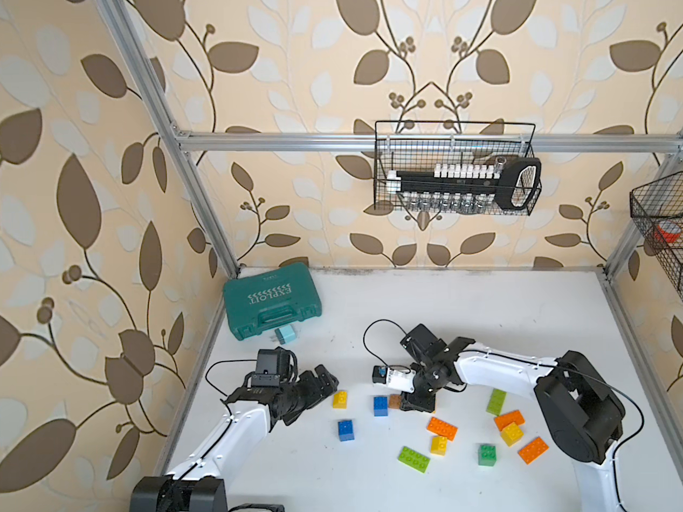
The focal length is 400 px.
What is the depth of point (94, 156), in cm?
71.6
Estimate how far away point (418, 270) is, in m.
1.245
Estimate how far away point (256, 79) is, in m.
0.846
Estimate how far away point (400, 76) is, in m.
0.836
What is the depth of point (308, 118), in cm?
90.7
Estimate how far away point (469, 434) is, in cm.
90.7
